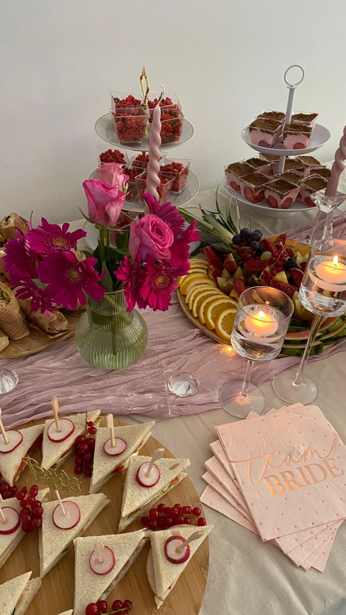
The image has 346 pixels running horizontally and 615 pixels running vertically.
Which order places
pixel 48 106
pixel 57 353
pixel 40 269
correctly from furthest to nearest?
pixel 48 106 → pixel 57 353 → pixel 40 269

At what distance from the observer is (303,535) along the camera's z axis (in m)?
0.84

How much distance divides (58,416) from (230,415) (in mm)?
383

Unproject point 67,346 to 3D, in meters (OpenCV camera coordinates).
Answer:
(-0.27, 0.10, 1.21)

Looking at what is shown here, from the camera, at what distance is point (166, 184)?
1.37 m

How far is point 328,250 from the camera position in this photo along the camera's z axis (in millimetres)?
1056

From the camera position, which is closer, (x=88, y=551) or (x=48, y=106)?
(x=88, y=551)

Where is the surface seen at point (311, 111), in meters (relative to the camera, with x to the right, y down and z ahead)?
(0.78, -1.11, 2.63)

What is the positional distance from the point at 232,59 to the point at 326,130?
781mm

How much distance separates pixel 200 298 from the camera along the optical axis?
130cm

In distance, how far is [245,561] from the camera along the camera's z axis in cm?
82

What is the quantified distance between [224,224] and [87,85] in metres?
0.87

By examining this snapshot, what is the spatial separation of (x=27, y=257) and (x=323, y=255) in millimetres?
625

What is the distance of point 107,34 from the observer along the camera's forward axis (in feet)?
5.86

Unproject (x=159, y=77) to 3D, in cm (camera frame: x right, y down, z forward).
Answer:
(-6, -99, 201)

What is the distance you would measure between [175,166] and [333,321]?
0.66 meters

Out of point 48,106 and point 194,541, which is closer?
point 194,541

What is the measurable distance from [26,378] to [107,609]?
22.0 inches

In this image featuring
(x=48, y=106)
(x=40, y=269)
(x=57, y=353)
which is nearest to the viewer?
(x=40, y=269)

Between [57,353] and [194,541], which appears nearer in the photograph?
[194,541]

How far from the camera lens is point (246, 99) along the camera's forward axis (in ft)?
7.73

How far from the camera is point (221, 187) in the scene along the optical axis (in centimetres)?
194

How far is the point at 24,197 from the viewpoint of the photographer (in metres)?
2.03
